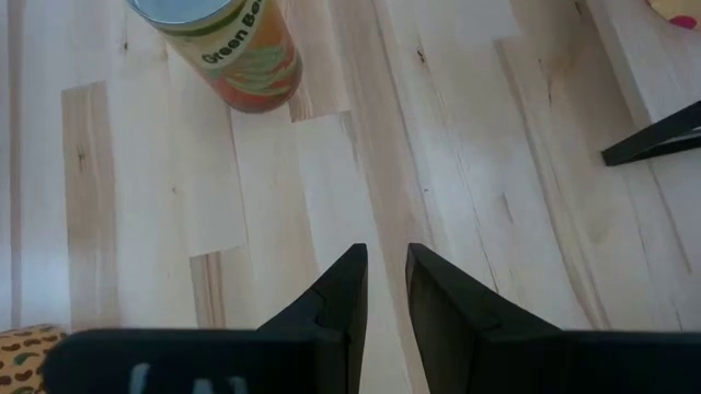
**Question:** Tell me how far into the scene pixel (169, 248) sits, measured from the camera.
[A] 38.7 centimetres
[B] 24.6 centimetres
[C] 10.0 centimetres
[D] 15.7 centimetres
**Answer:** [B]

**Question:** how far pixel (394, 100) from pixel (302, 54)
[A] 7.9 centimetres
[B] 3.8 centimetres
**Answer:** [A]

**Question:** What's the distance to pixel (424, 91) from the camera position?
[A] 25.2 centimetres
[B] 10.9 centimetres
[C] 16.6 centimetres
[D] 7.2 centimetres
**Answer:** [A]

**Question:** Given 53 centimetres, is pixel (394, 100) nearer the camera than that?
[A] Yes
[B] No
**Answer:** [A]

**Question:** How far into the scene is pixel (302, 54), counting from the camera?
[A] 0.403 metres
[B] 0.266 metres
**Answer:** [B]

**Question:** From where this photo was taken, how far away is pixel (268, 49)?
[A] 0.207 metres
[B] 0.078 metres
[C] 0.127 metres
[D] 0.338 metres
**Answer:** [A]

